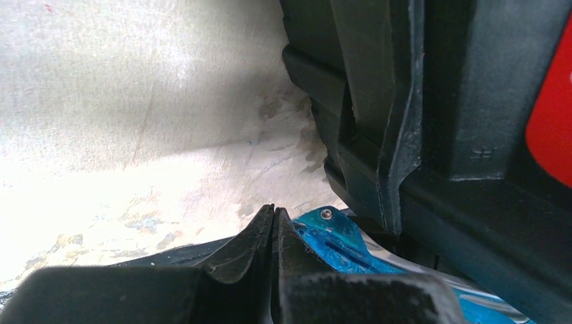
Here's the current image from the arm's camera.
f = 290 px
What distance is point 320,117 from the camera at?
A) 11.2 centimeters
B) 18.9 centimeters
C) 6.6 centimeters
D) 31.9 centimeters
B
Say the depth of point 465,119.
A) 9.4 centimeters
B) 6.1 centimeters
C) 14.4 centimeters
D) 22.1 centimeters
B
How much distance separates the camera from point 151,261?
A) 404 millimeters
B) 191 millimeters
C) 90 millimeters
B
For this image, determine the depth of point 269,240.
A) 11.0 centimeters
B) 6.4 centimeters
A
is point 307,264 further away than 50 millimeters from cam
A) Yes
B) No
A
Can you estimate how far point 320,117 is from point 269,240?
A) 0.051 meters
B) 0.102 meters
B
